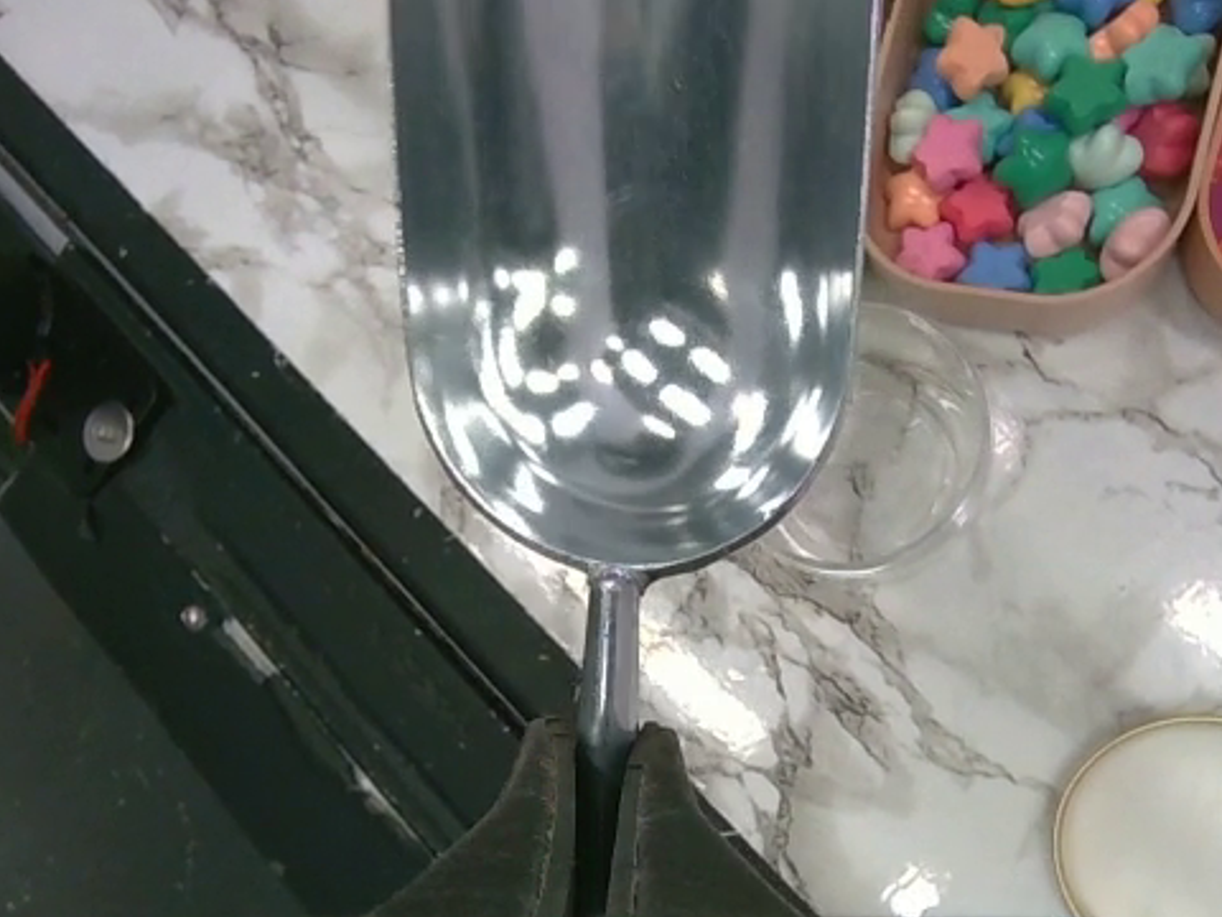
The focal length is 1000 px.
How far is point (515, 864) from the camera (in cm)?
8.8
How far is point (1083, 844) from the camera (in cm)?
32.4
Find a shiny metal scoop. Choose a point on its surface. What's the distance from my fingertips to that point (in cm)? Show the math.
Where the fingertips would meet: pixel (612, 741), depth ≈ 14.9 cm
Shiny metal scoop: pixel (614, 222), depth ≈ 12.1 cm
Ahead = object depth − fingertip depth = 12.1 − 14.9 = -2.8 cm
Right of the fingertips ≈ 0.1 cm
Down from the fingertips ≈ -6.7 cm
Distance = √(ahead² + right² + down²) = √((-2.8)² + 0.1² + (-6.7)²) = 7.3 cm
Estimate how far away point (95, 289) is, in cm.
48.7
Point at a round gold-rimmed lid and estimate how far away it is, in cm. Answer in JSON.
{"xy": [1210, 839], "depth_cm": 31.1}
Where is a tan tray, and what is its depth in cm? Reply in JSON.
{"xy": [955, 304], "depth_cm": 32.2}
